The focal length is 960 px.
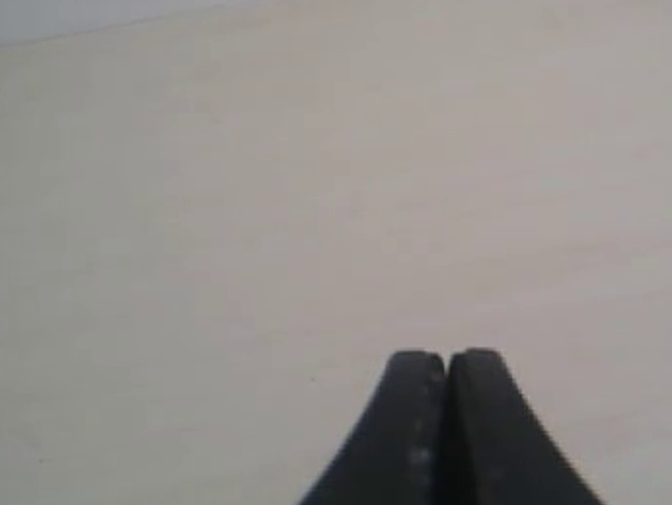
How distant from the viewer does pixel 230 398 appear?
0.386 m

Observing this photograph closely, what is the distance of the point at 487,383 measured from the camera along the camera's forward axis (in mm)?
108

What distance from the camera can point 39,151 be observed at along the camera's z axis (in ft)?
1.819

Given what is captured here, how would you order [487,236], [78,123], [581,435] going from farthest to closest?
1. [78,123]
2. [487,236]
3. [581,435]

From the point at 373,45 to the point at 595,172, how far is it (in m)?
0.196

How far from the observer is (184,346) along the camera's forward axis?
1.356 ft

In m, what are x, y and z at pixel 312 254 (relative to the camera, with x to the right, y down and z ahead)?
(-0.011, 0.001, 0.446)

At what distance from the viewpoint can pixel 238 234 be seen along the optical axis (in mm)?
466

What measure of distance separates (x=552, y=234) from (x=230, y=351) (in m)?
0.149

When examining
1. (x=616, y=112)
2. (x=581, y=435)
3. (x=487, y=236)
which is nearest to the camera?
(x=581, y=435)

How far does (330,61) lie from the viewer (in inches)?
23.21

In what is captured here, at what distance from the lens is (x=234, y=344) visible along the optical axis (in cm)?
40.8

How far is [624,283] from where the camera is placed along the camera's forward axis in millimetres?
397

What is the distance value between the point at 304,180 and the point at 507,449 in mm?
405

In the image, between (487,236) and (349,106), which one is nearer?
(487,236)

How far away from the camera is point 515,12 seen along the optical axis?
0.605 m

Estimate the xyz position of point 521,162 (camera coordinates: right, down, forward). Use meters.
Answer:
(0.093, -0.045, 0.475)

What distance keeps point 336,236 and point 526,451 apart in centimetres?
36.3

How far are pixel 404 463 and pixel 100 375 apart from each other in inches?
13.14

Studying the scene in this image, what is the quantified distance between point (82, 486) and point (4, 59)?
1.241 feet

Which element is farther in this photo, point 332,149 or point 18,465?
point 332,149

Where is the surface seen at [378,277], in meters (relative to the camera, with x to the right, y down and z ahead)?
(0.019, 0.011, 0.425)

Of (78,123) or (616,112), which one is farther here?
(78,123)
